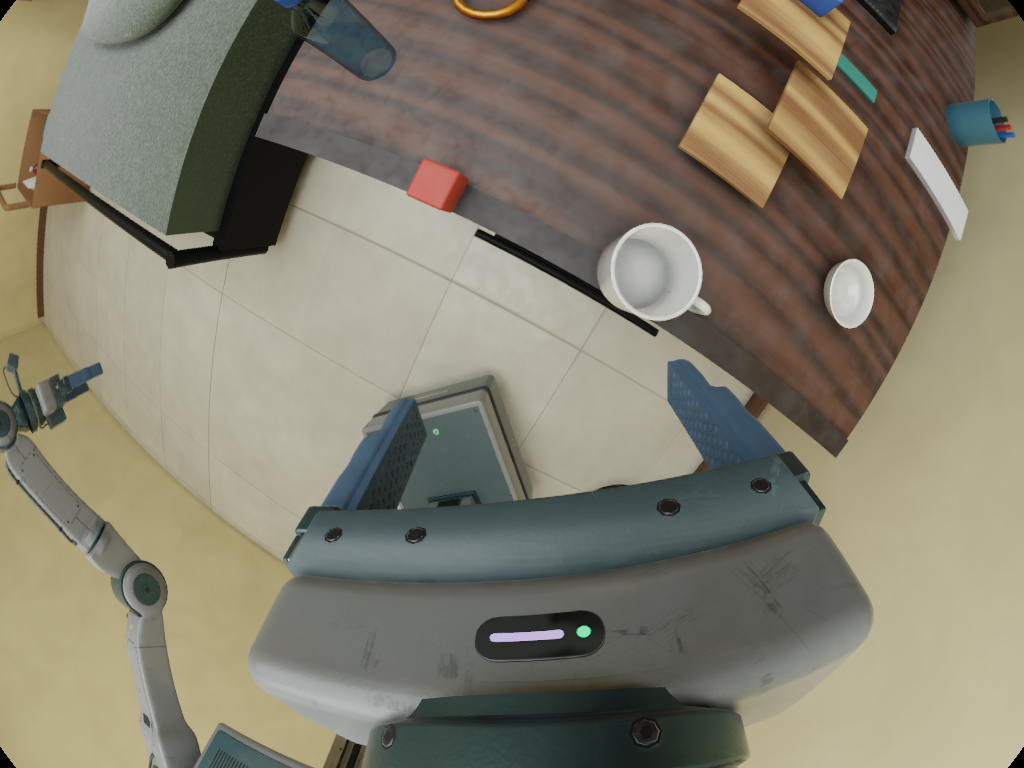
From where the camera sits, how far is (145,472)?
1.718 meters

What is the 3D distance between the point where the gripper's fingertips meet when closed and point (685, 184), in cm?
40.3

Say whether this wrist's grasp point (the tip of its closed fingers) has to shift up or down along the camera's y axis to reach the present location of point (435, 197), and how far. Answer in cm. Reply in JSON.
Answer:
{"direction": "up", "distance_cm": 21.7}

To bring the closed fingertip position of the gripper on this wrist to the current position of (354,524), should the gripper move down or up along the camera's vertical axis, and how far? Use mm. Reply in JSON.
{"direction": "down", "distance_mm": 25}

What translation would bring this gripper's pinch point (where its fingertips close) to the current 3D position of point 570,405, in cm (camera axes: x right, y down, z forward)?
(19.7, 7.0, 118.7)

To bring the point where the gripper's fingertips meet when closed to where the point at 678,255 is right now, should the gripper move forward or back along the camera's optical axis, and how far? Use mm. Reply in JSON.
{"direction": "forward", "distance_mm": 219}

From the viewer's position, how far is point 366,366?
138.2 cm

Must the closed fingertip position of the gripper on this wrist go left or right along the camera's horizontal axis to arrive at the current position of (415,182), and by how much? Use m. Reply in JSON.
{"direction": "left", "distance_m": 0.124}

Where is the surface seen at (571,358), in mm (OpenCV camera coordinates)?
(205, -88, 1288)

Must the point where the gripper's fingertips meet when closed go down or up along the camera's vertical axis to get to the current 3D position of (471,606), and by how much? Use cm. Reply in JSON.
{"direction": "down", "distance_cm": 2.9}

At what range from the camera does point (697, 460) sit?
137.8 cm

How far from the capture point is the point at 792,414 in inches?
18.86

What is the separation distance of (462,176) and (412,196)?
0.062 metres

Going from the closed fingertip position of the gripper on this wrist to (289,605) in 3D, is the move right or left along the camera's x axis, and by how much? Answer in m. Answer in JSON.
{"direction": "left", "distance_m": 0.056}

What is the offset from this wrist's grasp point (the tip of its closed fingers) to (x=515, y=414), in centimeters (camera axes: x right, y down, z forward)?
(-0.1, 10.5, 122.3)

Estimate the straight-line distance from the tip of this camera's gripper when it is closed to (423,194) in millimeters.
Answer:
334

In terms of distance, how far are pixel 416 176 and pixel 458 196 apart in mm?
60

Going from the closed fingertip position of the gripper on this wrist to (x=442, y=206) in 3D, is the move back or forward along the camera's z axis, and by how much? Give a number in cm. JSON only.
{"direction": "forward", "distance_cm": 22.7}

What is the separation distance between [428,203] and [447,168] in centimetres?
4.6

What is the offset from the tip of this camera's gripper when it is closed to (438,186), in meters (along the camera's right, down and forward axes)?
(-0.096, -0.229, 0.218)
